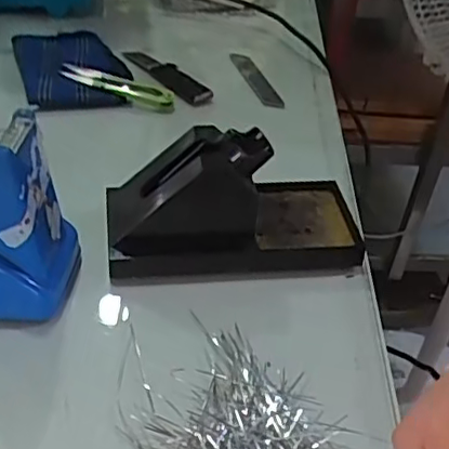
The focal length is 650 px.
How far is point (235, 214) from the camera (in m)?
0.37
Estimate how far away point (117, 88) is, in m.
0.55
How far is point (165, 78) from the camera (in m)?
0.58
